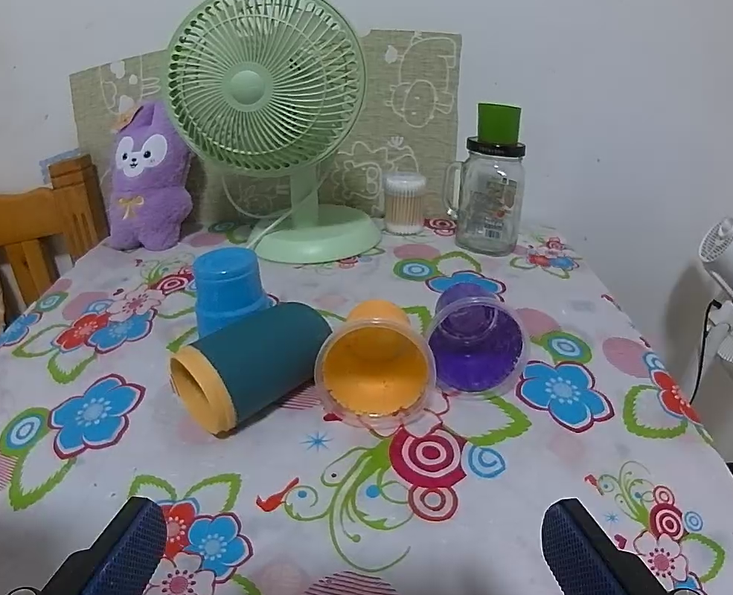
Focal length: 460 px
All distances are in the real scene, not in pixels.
The segment joining the spot at pixel (x=430, y=285) and the spot at pixel (x=547, y=188) has a length of 32.1 cm.
The spot at pixel (x=358, y=439) sits 29.1 cm from the camera.
Measured from the camera, the spot at pixel (x=536, y=298) is 46.7 cm away.
The spot at pixel (x=629, y=97) lies at a distance from the spot at pixel (x=609, y=156) of about 10.7 cm.
